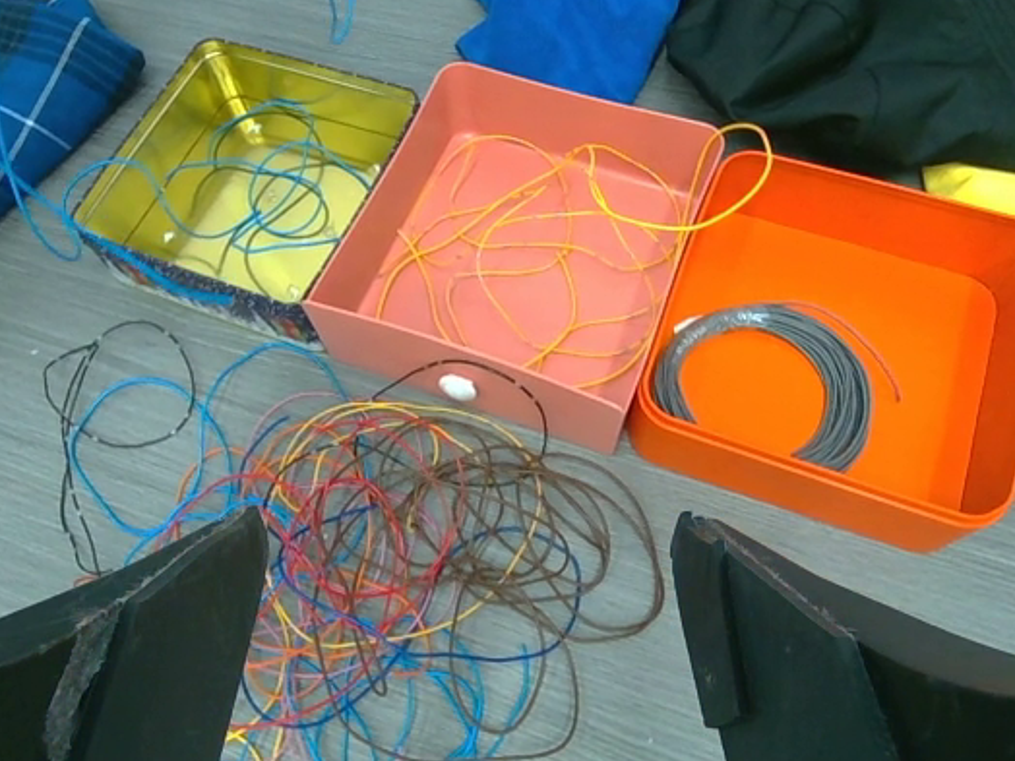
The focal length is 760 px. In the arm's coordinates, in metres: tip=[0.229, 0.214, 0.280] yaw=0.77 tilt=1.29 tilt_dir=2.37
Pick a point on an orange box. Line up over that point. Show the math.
Orange box: pixel (942, 281)
Spot straight below the gripper: (526, 689)
Gap right in the picture: about 0.257 m
Gap up in the picture: about 0.237 m
Picture right, in the arm's axes = (cos(yaw), sin(yaw)) = (cos(0.77), sin(0.77)) = (0.718, 0.696)
Picture up, in the arm's axes = (-sin(yaw), cos(yaw)) = (-0.696, 0.718)
Move = gap right * picture right + gap up * picture up = 0.257 * (0.718, 0.696) + 0.237 * (-0.696, 0.718) = (0.020, 0.349) m
Target = tip + move = (0.229, 0.214) + (0.020, 0.349) = (0.249, 0.563) m
Distance to move = sqrt(0.020^2 + 0.349^2) = 0.350 m
Lined up already (within 0.02 m)? 0.350 >= 0.02, so no
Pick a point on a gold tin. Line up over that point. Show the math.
Gold tin: pixel (361, 117)
Spot straight below the gripper: (526, 689)
Gap right in the picture: about -0.105 m
Gap up in the picture: about 0.366 m
Picture right, in the arm's axes = (cos(yaw), sin(yaw)) = (cos(0.77), sin(0.77)) = (0.718, 0.696)
Picture up, in the arm's axes = (-sin(yaw), cos(yaw)) = (-0.696, 0.718)
Move = gap right * picture right + gap up * picture up = -0.105 * (0.718, 0.696) + 0.366 * (-0.696, 0.718) = (-0.330, 0.190) m
Target = tip + move = (0.229, 0.214) + (-0.330, 0.190) = (-0.101, 0.404) m
Distance to move = sqrt((-0.330)^2 + 0.190^2) = 0.381 m
Lined up already (within 0.02 m)? 0.381 >= 0.02, so no
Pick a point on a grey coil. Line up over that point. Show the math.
Grey coil: pixel (839, 438)
Spot straight below the gripper: (526, 689)
Gap right in the picture: about 0.175 m
Gap up in the picture: about 0.132 m
Picture right, in the arm's axes = (cos(yaw), sin(yaw)) = (cos(0.77), sin(0.77)) = (0.718, 0.696)
Picture up, in the arm's axes = (-sin(yaw), cos(yaw)) = (-0.696, 0.718)
Move = gap right * picture right + gap up * picture up = 0.175 * (0.718, 0.696) + 0.132 * (-0.696, 0.718) = (0.034, 0.217) m
Target = tip + move = (0.229, 0.214) + (0.034, 0.217) = (0.263, 0.431) m
Distance to move = sqrt(0.034^2 + 0.217^2) = 0.220 m
Lined up already (within 0.02 m)? 0.220 >= 0.02, so no
